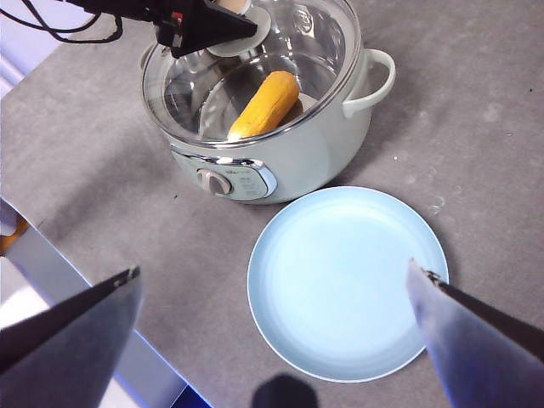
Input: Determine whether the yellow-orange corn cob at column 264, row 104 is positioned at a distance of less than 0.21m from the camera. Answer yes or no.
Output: No
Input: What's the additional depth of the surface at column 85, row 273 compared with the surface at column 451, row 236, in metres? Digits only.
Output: 0.098
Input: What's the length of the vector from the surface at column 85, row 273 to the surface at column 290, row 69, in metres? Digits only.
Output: 0.378
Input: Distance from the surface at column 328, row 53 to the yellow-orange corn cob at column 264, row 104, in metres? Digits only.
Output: 0.104
